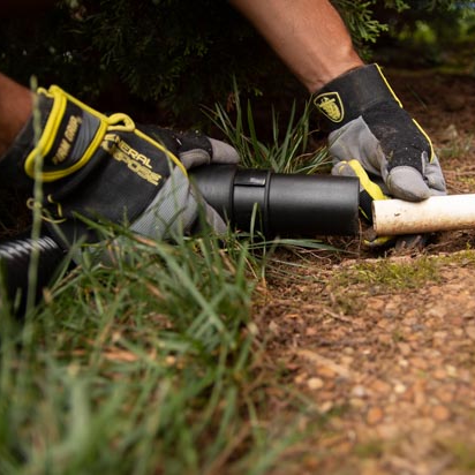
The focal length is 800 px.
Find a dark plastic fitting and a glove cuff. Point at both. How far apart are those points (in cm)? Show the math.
Dark plastic fitting: pixel (280, 201), depth ≈ 84.6 cm
Glove cuff: pixel (53, 138), depth ≈ 75.1 cm
Gap across the image ≈ 21.2 cm
Depth gap = 84.6 - 75.1 = 9.5 cm
Straight-line distance = √(gap across the image² + depth gap²) = √(21.2² + 9.5²) = 23.2 cm
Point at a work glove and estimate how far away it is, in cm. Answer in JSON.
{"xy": [111, 171], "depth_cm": 79.7}
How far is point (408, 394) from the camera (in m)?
0.650
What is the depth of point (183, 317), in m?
0.660
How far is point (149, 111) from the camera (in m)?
1.231
